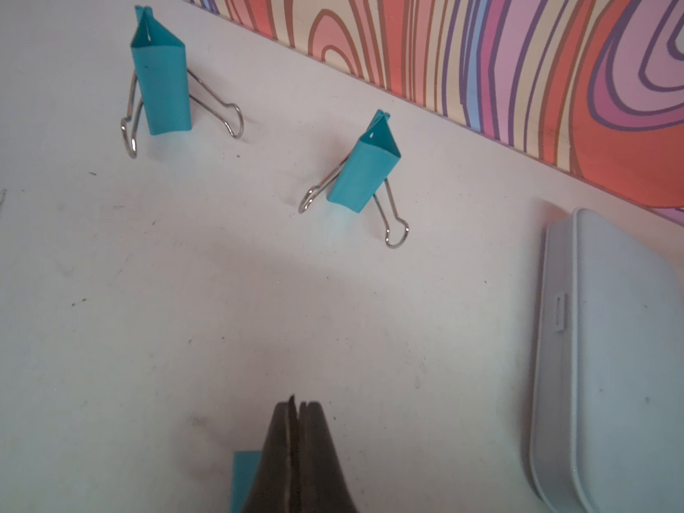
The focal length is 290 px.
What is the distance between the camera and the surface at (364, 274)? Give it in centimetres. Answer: The depth is 17.9 cm.
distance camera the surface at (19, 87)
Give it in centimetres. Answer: I'd say 14.1 cm.
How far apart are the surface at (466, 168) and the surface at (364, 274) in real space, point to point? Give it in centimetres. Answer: ~15.1 cm
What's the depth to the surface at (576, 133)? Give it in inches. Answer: Around 13.4 in.
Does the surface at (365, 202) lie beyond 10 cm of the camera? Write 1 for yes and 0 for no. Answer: 1
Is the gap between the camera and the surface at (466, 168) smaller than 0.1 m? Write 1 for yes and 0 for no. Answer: 0
